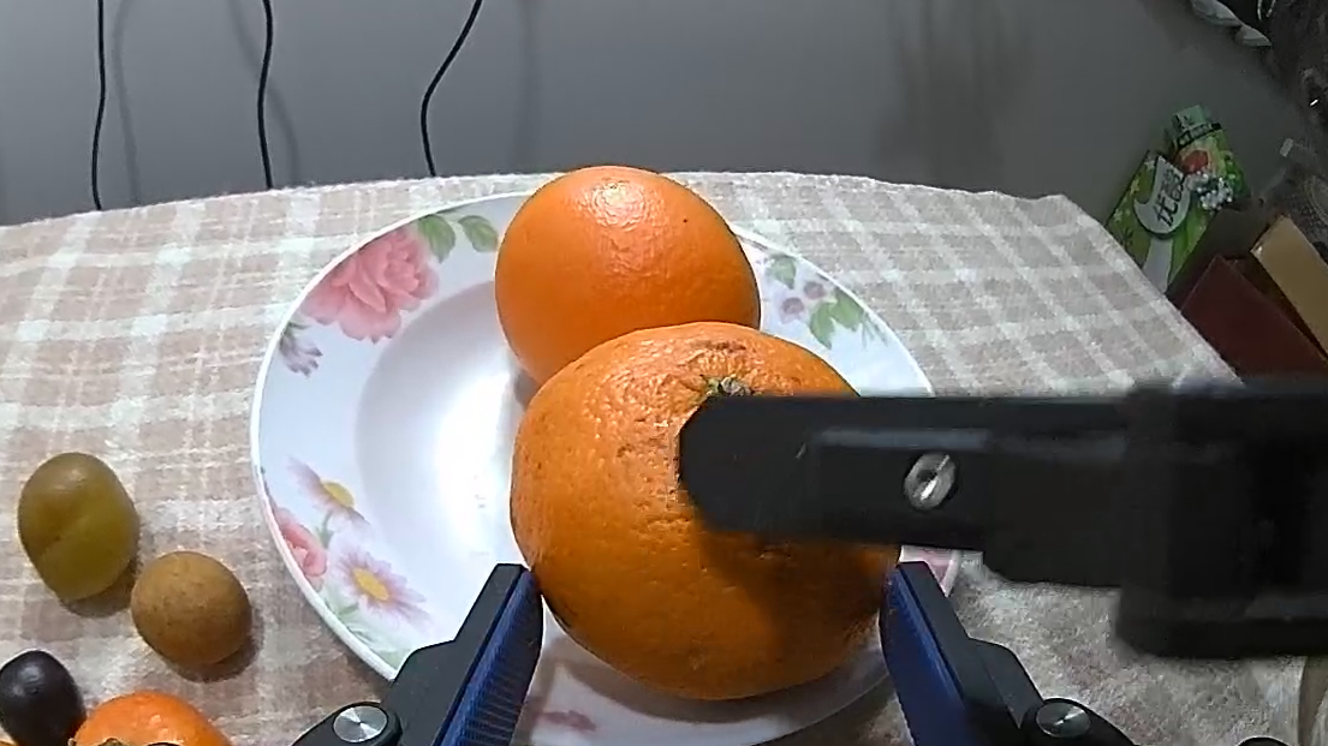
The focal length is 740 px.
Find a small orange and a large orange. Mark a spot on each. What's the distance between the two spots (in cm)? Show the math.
Small orange: at (141, 720), depth ≈ 9.2 cm
Large orange: at (696, 610), depth ≈ 10.7 cm
Difference across the image ≈ 10.3 cm
Depth difference = 10.7 - 9.2 = 1.5 cm
Total distance = √(difference across the image² + depth difference²) = √(10.3² + 1.5²) = 10.4 cm
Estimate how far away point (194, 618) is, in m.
0.120
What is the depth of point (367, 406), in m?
0.171
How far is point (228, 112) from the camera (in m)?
0.372
